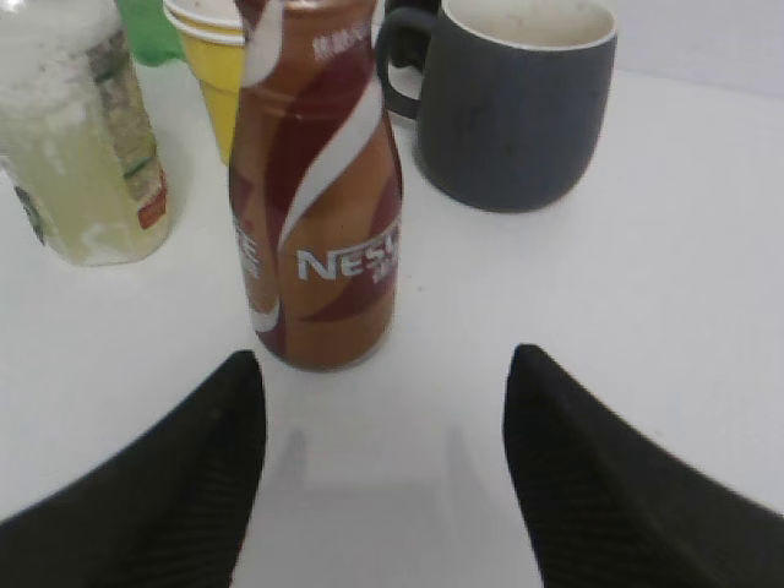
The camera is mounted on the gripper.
how much distance between gripper fingers and the dark grey mug
Give it in mm. No need to be exact. Number only.
170
